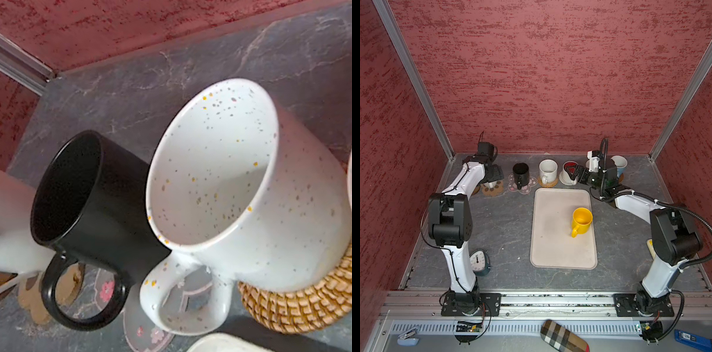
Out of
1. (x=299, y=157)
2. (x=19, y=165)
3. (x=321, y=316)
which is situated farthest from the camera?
(x=19, y=165)

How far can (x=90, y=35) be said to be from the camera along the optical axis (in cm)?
63.2

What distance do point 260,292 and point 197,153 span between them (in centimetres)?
9.4

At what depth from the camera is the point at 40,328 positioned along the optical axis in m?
0.48

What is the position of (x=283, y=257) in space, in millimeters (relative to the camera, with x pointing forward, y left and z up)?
(231, -54, -37)

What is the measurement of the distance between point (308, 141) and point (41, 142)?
1.644ft

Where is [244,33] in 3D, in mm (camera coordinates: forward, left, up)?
(433, -67, 128)

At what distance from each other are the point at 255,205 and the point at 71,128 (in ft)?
1.47

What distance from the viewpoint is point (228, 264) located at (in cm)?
23.2

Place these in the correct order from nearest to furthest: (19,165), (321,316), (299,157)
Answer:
(299,157) < (321,316) < (19,165)

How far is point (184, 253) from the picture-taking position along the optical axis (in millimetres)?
230

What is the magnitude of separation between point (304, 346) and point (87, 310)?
0.736 feet

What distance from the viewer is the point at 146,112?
1.640ft

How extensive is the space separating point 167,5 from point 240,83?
0.29m

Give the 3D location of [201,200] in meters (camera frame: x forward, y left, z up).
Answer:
(0.291, -0.017, -0.013)

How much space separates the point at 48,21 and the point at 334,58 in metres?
0.43

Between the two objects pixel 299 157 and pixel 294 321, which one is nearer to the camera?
pixel 299 157

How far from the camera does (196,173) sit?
288 mm

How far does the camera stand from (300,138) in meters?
0.22

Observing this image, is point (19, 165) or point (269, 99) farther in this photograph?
point (19, 165)

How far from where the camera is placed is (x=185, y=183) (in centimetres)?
28.3

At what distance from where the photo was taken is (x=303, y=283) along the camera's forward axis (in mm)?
255

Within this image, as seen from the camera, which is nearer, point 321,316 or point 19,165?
point 321,316
